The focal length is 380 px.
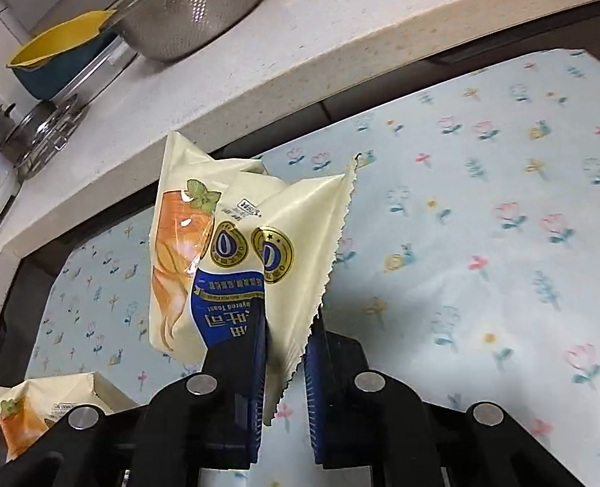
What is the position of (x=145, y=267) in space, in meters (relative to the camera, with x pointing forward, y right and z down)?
(0.357, -0.151, 0.025)

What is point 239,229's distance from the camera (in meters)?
0.116

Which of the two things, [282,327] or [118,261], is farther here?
[118,261]

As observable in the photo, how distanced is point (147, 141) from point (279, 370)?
1.049ft

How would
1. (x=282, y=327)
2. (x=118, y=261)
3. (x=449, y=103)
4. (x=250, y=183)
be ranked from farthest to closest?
1. (x=118, y=261)
2. (x=449, y=103)
3. (x=250, y=183)
4. (x=282, y=327)

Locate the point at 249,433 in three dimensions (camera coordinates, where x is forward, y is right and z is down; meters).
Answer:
(0.068, -0.009, 0.037)

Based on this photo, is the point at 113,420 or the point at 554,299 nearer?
the point at 113,420

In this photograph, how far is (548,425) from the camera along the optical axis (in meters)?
0.134

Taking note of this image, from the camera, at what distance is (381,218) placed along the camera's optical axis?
0.250 meters

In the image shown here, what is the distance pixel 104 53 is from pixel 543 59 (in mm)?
738

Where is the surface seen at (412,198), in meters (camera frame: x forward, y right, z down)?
(0.247, 0.075, -0.029)

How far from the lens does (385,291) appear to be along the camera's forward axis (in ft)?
0.721

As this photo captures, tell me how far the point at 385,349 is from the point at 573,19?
1.088 feet

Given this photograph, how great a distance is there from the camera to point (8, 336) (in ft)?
1.401

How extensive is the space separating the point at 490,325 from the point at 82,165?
1.557ft

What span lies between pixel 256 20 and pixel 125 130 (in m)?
0.215

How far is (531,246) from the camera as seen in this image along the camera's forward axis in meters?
0.186

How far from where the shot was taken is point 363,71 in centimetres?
29.6

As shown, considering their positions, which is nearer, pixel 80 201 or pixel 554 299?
pixel 554 299

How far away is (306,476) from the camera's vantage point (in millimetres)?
177

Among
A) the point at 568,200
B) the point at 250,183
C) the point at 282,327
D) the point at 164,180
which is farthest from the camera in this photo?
the point at 568,200

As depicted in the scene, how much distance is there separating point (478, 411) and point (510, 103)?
25.8 cm

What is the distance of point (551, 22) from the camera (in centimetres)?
24.6
